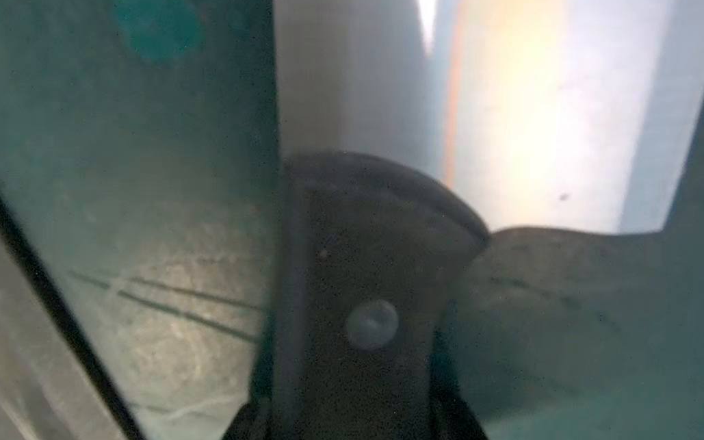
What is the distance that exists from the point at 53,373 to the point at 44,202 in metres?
0.03

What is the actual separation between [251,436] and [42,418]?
1.89 inches

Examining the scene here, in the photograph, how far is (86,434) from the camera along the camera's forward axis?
9.6cm

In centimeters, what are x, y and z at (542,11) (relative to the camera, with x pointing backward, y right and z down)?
(-6.4, 2.7, -2.7)

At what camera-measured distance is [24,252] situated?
79 mm

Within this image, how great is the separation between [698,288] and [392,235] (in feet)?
0.19

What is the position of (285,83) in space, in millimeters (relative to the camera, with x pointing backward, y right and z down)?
(-68, -10, -19)

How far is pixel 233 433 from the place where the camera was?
0.08 meters

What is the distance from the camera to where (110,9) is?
6.4 centimetres

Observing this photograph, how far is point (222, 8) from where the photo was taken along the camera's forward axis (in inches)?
2.55

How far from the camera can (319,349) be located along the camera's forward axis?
7.5 cm

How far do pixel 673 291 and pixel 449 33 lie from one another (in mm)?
62

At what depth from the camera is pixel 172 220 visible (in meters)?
0.08

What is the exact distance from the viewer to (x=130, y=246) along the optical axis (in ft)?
0.26

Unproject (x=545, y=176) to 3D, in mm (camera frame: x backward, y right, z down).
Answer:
(-75, 31, -7)

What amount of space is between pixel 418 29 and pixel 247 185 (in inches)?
1.39

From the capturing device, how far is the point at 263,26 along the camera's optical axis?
65 mm

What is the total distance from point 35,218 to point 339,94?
2.20 inches
